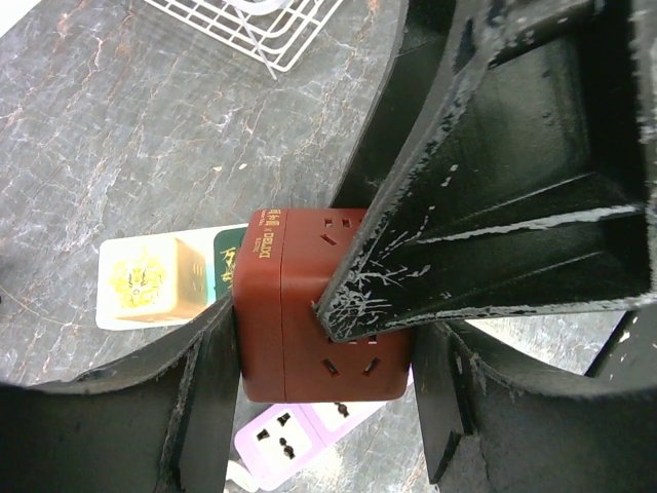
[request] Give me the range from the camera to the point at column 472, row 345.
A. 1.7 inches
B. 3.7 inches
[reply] B.
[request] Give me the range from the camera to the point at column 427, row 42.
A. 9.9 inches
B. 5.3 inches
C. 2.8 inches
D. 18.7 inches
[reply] B.
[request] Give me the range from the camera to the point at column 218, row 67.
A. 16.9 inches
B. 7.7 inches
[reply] A.
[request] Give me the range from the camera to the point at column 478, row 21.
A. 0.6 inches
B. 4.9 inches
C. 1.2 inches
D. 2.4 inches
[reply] D.
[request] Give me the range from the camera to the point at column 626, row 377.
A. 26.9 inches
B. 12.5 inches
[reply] B.
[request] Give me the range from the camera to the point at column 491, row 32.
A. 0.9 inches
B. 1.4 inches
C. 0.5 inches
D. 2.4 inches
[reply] D.
